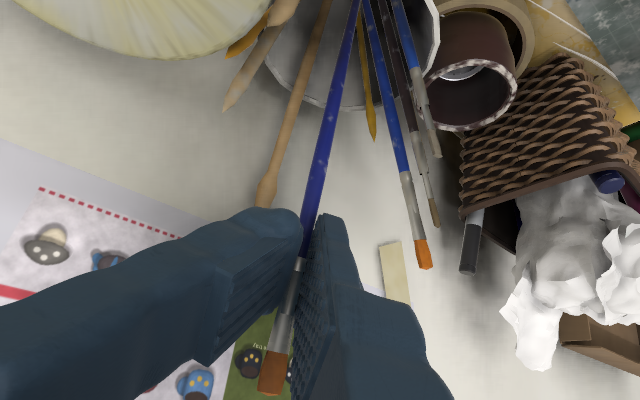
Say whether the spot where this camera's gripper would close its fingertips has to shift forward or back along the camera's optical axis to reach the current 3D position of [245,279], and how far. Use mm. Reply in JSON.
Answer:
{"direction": "back", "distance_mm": 53}

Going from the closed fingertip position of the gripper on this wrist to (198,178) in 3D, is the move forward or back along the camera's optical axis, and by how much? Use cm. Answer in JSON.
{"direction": "forward", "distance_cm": 1.9}

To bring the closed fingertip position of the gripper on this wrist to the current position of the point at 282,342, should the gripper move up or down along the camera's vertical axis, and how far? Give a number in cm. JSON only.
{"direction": "down", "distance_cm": 2.8}

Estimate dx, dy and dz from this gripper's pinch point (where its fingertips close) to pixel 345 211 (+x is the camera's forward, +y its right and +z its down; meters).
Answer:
(0.073, 0.021, -0.012)

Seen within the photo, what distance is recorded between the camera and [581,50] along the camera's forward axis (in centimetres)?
24.9

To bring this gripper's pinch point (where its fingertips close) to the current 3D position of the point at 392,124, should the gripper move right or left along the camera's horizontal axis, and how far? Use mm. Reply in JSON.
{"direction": "right", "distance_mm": 40}

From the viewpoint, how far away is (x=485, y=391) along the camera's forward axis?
0.25m

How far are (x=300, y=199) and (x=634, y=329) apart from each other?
466mm

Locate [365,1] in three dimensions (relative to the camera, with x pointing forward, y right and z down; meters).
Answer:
(0.199, 0.024, -0.107)

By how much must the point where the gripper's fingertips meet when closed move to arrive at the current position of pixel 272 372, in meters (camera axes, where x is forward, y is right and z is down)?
(-0.026, -0.009, 0.036)

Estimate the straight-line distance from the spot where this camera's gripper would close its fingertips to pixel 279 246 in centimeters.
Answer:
3.7

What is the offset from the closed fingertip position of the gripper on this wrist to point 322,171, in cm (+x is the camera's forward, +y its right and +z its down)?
(0.2, 0.7, -3.0)

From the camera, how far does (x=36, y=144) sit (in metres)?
0.13

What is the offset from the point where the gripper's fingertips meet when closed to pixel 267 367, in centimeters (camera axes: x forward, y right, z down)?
(-2.6, -1.1, 3.5)

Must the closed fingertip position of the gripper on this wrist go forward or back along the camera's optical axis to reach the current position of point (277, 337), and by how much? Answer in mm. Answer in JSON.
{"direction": "back", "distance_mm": 22}

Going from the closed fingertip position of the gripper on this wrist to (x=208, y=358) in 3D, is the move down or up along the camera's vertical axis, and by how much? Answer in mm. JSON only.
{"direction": "down", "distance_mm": 21}

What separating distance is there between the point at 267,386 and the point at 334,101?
11.1 centimetres

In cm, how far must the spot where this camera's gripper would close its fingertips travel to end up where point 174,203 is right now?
5.7

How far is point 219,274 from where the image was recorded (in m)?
0.09

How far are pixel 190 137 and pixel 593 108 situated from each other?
0.737 ft
